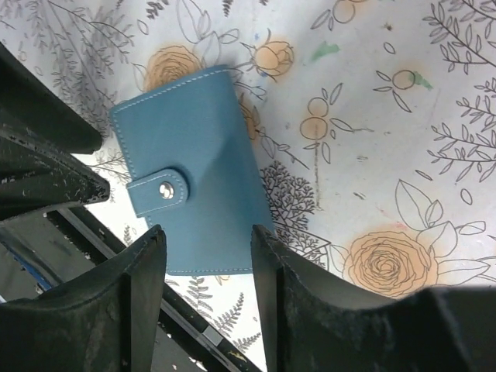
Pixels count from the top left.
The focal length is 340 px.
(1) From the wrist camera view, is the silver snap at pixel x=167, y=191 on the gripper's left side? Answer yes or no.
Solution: yes
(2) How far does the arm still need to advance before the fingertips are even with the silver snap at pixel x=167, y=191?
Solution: 3.3 centimetres
